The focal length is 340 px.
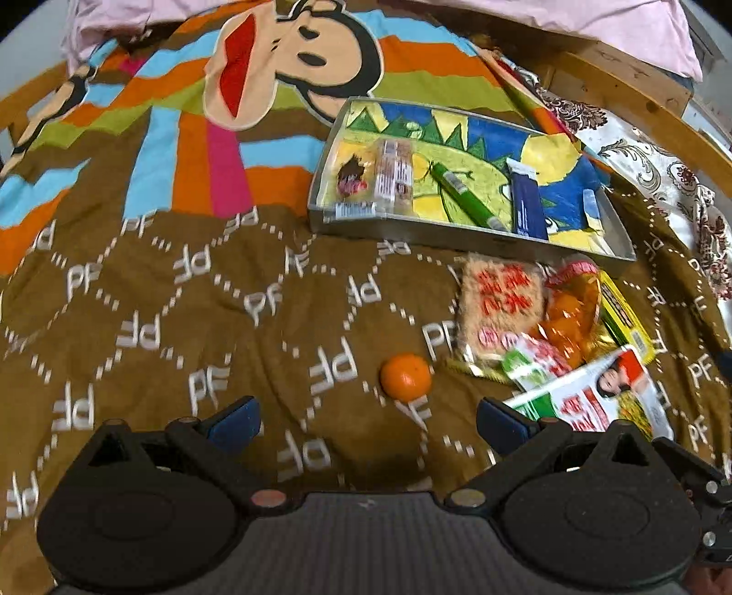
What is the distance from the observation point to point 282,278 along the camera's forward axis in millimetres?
249

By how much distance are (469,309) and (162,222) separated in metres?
0.26

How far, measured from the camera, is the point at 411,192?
1.016ft

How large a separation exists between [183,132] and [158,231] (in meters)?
0.18

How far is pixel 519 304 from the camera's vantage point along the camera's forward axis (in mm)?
255

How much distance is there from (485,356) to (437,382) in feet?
0.13

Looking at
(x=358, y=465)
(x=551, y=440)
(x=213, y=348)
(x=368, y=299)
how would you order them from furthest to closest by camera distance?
(x=368, y=299) > (x=213, y=348) > (x=358, y=465) > (x=551, y=440)

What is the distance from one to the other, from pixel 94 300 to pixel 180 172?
0.17 meters

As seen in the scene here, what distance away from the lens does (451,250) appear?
309 millimetres

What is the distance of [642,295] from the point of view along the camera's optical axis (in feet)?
0.97

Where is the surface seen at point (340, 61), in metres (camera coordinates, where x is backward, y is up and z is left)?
(-0.429, 0.411, 0.046)

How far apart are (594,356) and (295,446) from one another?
24.0cm

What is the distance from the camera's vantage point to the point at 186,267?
0.23 metres

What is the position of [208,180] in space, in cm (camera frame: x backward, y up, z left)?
(-30.4, 14.3, 16.6)

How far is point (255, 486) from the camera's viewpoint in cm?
6.3

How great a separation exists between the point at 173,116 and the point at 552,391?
492 millimetres

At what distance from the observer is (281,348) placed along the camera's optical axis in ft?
0.69

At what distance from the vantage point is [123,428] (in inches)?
2.98

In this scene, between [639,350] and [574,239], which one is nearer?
[639,350]

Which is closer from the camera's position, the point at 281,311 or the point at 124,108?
the point at 281,311

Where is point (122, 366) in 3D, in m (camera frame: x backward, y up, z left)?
(-0.175, -0.031, 0.158)

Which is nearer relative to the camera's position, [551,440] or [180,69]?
[551,440]

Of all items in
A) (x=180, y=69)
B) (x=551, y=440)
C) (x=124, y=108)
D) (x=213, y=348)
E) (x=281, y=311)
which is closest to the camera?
(x=551, y=440)
